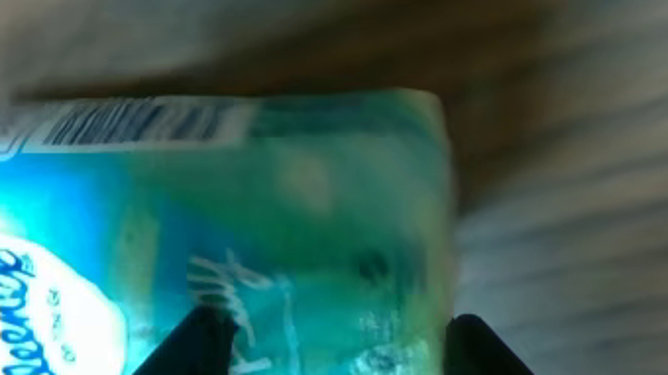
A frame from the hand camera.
right shift needed to reach the green packet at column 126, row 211?
No.
please estimate depth for the green packet
86mm.
